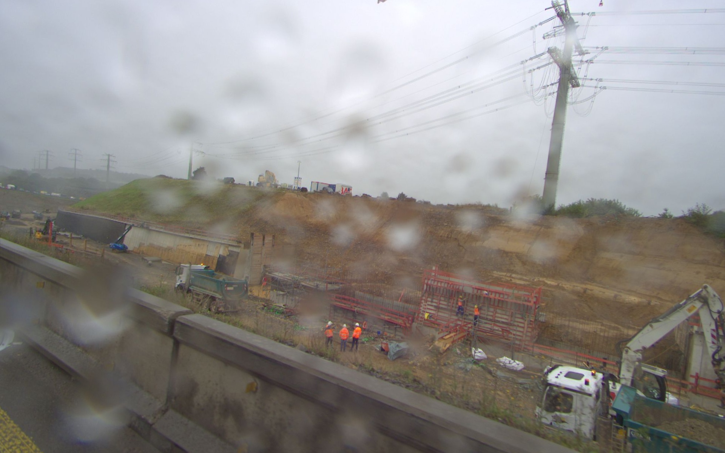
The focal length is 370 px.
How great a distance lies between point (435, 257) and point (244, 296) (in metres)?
32.7

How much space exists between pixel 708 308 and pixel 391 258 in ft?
142

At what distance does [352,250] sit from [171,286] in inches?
1074

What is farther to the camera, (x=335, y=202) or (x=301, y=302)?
(x=335, y=202)

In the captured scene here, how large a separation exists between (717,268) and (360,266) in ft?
137

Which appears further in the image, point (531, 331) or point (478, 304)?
point (478, 304)

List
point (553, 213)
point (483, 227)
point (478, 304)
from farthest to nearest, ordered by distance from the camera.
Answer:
1. point (553, 213)
2. point (483, 227)
3. point (478, 304)

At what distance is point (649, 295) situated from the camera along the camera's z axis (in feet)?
136

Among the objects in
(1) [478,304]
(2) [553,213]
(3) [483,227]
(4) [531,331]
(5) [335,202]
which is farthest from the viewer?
(5) [335,202]

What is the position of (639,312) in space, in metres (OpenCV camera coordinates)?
(28.62, 7.54, 38.66)

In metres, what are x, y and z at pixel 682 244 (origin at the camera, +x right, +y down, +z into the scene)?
(37.78, 0.92, 44.14)

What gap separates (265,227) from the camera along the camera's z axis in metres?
61.3

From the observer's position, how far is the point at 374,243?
199 feet

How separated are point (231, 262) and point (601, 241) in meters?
53.0

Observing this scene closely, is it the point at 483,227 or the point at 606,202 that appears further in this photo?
the point at 606,202

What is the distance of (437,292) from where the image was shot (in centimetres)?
3560

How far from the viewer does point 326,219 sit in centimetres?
6936

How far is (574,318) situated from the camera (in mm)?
38236

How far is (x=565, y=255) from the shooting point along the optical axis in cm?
5063

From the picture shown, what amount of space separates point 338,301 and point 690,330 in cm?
2907

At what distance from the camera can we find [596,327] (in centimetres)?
3519

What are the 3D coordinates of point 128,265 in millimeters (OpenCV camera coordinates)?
(-35853, 4237, 56777)

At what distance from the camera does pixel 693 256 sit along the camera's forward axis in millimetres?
42356
